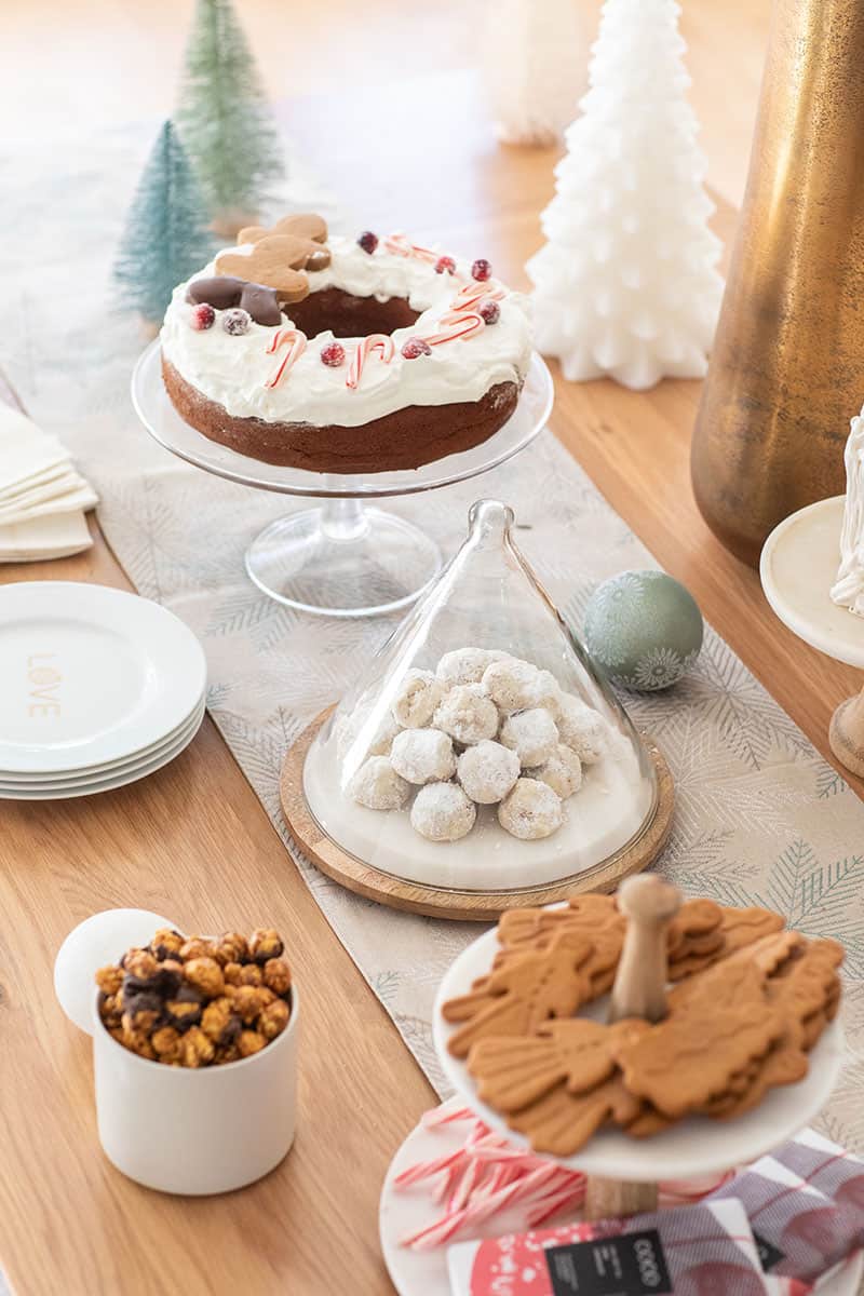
Measure the chocolate wreath cake for me, longest side.
[a] 25 cm
[b] 44 cm

[a]

Guess the length of the white dessert plate @ (674, 1142).
[a] 166 cm
[b] 77 cm
[c] 17 cm
[d] 36 cm

[c]

Need the glass cake stand @ (342, 523)'s length.
[a] 46 cm
[b] 27 cm

[b]

Tell me the actual length of the white ceramic cup.
[a] 15 cm
[b] 10 cm

[b]

Edge to edge, how wide is the cone-shaped glass dome?
[a] 3 cm
[b] 5 cm
[c] 10 cm
[d] 20 cm

[d]

the green ornament ball how wide
[a] 12 cm
[b] 8 cm
[c] 5 cm
[d] 19 cm

[b]

